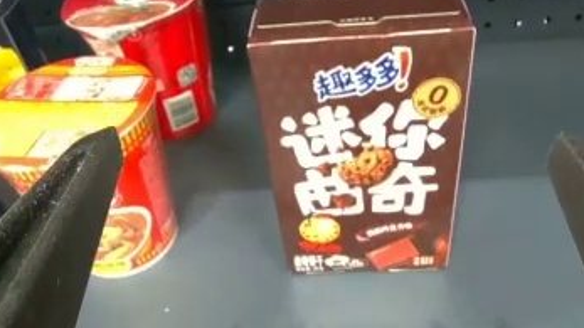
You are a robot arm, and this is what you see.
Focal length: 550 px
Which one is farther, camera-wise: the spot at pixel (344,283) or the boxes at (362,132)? spot at pixel (344,283)
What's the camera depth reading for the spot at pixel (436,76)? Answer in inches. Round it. 9
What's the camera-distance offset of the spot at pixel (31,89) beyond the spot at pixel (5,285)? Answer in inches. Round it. 9
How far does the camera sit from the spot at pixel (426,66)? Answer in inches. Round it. 9
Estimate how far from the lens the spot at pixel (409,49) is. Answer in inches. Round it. 9
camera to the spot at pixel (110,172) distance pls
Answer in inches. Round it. 5
